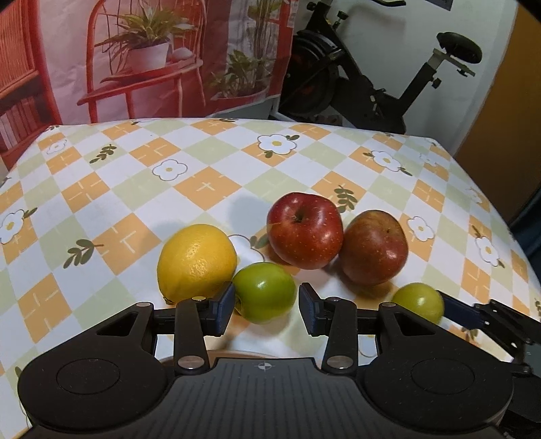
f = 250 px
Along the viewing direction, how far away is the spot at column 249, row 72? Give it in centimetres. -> 93.1 centimetres
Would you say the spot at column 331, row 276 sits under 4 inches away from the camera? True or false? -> false
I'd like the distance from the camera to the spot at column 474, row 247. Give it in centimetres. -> 26.5 centimetres
